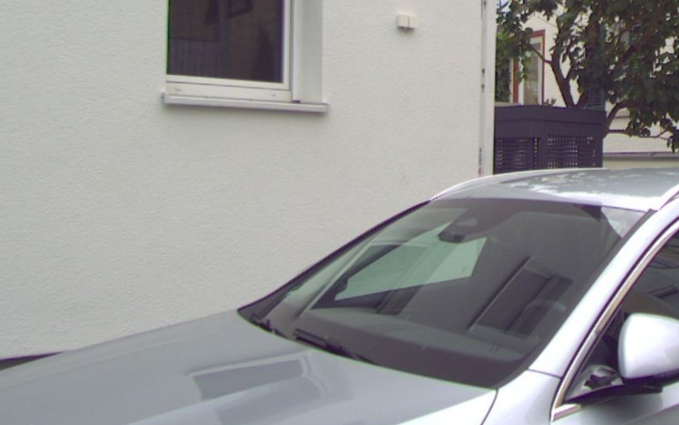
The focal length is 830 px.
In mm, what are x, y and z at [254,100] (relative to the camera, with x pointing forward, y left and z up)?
(5305, 505, 672)

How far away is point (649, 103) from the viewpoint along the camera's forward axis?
7.91 meters

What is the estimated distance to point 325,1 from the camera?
18.2 ft

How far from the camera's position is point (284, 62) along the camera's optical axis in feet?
18.8

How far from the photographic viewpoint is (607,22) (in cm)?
749

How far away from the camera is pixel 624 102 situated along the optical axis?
26.2ft

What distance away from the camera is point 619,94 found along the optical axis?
25.4ft

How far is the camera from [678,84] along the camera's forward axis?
7.36m

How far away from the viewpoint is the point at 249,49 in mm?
5647

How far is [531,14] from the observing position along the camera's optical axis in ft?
24.1
